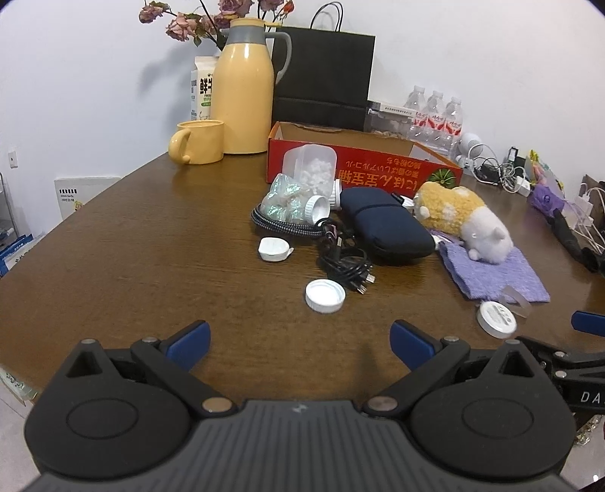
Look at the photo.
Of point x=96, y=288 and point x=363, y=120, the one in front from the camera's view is point x=96, y=288.
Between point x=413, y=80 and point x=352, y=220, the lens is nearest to point x=352, y=220.
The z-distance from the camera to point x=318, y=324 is 198 mm.
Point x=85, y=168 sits 853 mm from the camera.
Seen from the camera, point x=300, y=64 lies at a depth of 597 mm.
